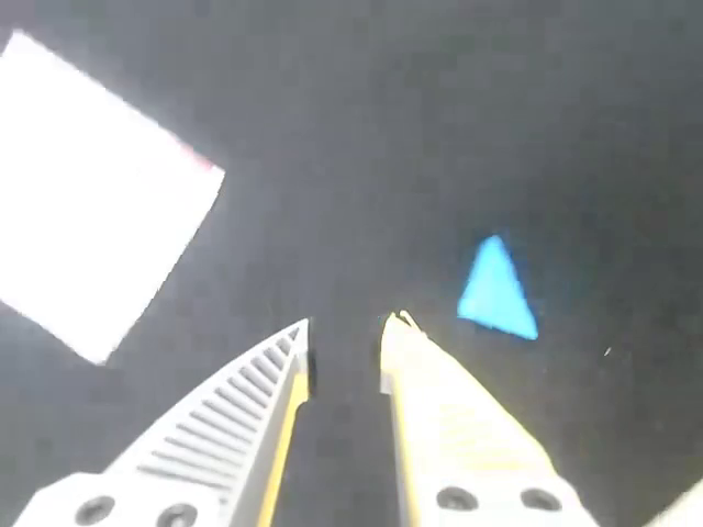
Q1. Is the surface at <285, 325> out past 40 cm from the camera? (Y/N)
A1. N

Q2. how far apart the surface at <320, 171> and the surface at <204, 191>
A2. 4.7 cm

Q3. In this picture, how far from the camera is the surface at <171, 452>?
A3. 8.3 cm

Q4. How much distance lies between the surface at <387, 460> and the surface at <55, 501>, point to point?
A4. 18.1 cm

Q5. How far does the camera sit from the surface at <339, 307>?
A5. 21.0 cm

Q6. Say which is more distant from the camera: the surface at <55, 501> or the surface at <204, 191>.
A6. the surface at <204, 191>

Q7. Give the depth of the surface at <387, 460> relative to the camera.
A7. 22.9 cm

Q8. Camera distance of the surface at <320, 171>?
A8. 19.6 cm

